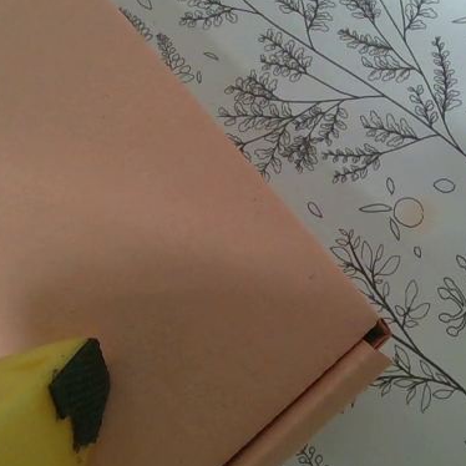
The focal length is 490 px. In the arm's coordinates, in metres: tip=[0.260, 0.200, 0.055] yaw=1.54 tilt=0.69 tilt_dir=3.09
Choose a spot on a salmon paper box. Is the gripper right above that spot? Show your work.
Salmon paper box: pixel (69, 199)
Going straight down, the gripper lands at: (293, 357)
Gap right in the image ≈ -0.046 m
Gap up in the image ≈ 0.032 m
Image right, in the arm's axes = (cos(yaw), sin(yaw)) = (cos(1.54), sin(1.54)) = (0.031, 1.000)
Image up, in the arm's axes = (-sin(yaw), cos(yaw)) = (-1.000, 0.031)
Move = gap right × image right + gap up × image up = -0.046 × (0.031, 1.000) + 0.032 × (-1.000, 0.031) = (-0.033, -0.045) m
Target = tip + move = (0.260, 0.200) + (-0.033, -0.045) = (0.227, 0.155) m
Distance to move = √((-0.033)² + (-0.045)²) = 0.056 m
Lined up (within 0.02 m)? 0.056 ≥ 0.02, so no
